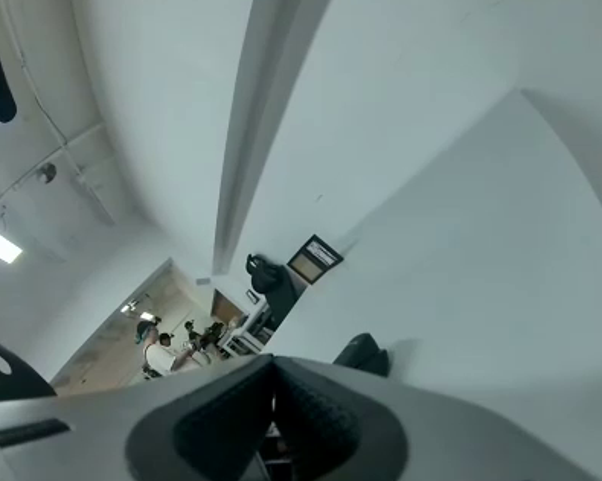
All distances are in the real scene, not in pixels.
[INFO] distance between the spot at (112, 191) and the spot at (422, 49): 298.9 centimeters.
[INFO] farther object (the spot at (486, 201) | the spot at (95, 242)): The spot at (95, 242).
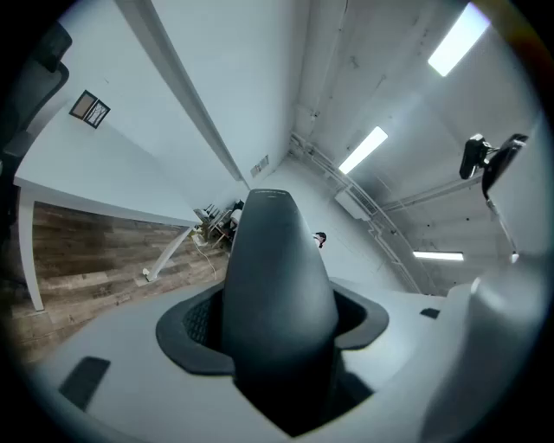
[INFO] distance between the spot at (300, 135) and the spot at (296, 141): 21.1 centimeters.
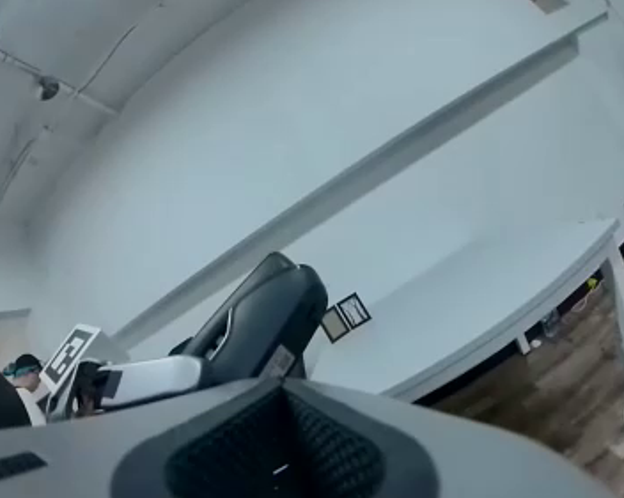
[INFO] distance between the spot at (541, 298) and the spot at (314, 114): 131.5 centimeters.
